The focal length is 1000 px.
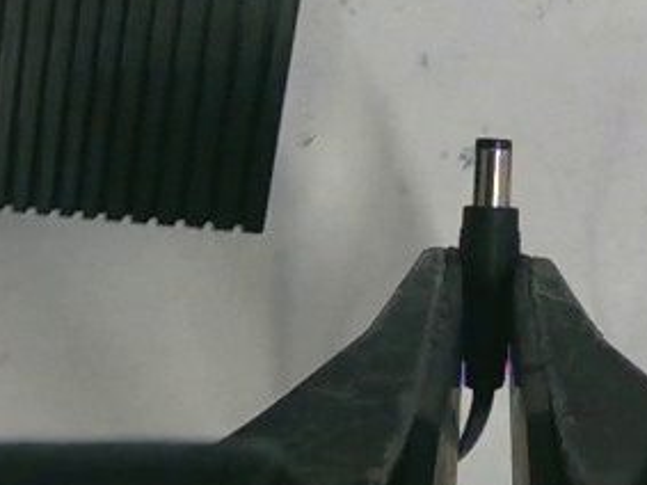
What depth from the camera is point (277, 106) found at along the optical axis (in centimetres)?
14.5

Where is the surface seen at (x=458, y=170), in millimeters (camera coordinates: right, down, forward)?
(25, -13, 183)

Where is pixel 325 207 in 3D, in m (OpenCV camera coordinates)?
(0.001, -0.007, 0.180)

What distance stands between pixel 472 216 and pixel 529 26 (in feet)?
0.184

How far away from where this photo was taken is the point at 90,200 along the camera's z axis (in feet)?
0.474

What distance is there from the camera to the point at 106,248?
17.5 centimetres

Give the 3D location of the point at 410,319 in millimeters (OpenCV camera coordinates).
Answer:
(10, 8, 113)

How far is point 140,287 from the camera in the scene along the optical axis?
17.9 cm

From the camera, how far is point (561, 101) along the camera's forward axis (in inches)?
7.19

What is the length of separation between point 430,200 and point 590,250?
3.6 centimetres

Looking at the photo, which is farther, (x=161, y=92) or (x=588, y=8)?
(x=588, y=8)

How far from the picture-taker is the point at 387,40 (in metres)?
0.173

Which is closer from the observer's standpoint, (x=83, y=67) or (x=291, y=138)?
(x=83, y=67)

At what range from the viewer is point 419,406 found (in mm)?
89

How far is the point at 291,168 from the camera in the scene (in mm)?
177

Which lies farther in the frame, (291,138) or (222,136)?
(291,138)

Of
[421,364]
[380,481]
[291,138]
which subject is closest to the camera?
[380,481]

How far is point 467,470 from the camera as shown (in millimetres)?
204

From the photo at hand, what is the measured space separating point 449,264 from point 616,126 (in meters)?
0.069

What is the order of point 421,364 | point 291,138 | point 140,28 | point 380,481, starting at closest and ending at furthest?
point 380,481 → point 421,364 → point 140,28 → point 291,138

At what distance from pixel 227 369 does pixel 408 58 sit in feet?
0.211

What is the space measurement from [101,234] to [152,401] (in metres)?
0.032
